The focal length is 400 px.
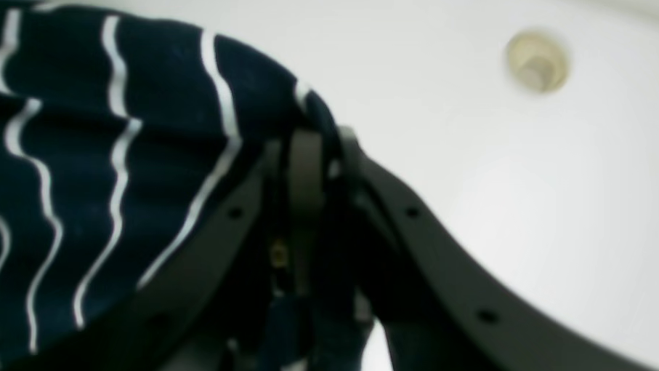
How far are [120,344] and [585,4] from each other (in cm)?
53.1

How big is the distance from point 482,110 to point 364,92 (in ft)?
0.39

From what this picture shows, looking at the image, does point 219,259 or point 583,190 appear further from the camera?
point 583,190

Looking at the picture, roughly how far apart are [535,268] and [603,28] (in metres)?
0.28

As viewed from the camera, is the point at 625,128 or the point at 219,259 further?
the point at 625,128

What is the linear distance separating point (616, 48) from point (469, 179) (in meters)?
0.23

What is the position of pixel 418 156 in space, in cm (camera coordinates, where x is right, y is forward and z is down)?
(8.2, 37.1, -2.8)

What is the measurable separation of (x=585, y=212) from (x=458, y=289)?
38.4 centimetres

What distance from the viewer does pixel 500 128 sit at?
0.39 meters

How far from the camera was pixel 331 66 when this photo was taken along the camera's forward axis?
14.90 inches

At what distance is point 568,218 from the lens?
0.38 m

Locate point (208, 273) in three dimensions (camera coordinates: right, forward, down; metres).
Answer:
(-0.020, 0.068, 0.015)

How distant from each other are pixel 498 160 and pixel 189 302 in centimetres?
36.8

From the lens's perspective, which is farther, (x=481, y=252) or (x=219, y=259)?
(x=481, y=252)

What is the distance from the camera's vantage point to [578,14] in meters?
0.42

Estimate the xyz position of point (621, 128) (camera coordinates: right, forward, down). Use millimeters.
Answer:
(293, 400, -58)

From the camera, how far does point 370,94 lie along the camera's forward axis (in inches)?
14.87

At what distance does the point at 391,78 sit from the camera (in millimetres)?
383

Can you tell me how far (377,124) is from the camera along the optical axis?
14.67 inches

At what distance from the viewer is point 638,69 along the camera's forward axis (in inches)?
16.48

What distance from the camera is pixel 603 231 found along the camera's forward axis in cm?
37.5
